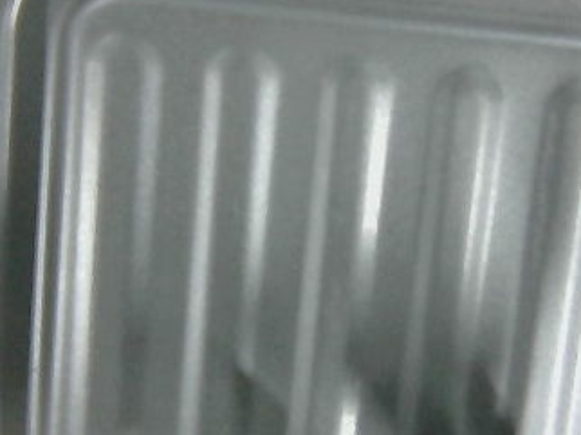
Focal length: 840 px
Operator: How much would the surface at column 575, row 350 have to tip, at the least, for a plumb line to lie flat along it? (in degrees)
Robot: 90
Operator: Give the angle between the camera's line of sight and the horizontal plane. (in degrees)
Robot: 81
